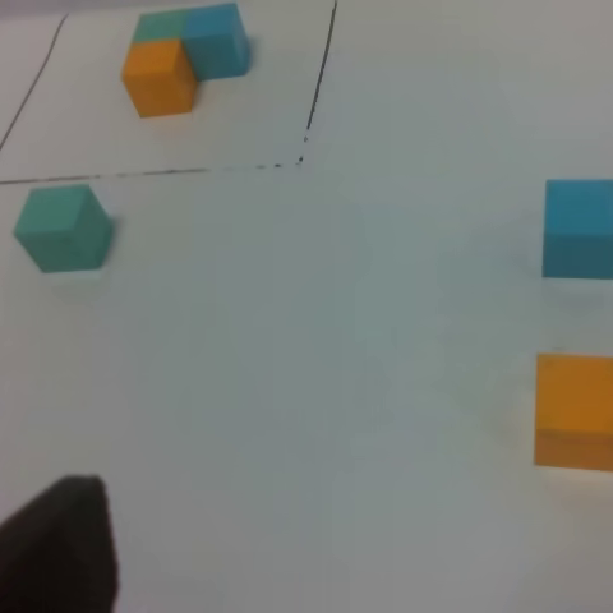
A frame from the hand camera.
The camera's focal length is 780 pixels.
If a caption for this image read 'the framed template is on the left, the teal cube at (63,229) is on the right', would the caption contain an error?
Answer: Yes
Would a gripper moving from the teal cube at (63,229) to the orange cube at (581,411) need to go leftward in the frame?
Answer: No
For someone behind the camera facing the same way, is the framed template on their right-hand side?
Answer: No
